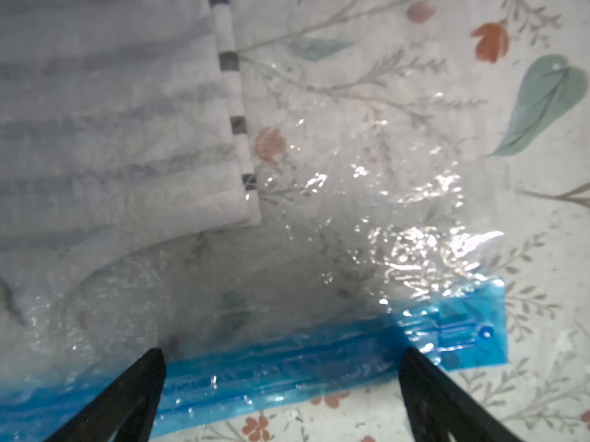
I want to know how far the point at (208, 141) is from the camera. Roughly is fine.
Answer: Somewhere near 9 cm.
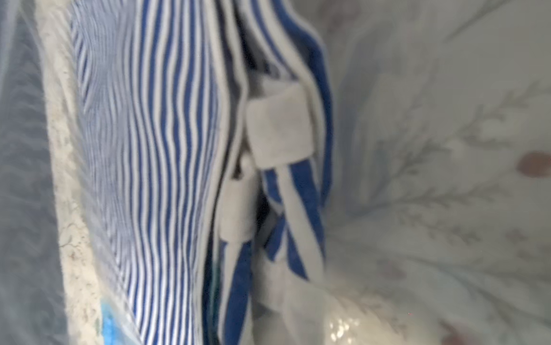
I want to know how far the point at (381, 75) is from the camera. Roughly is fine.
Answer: Somewhere near 10 cm.
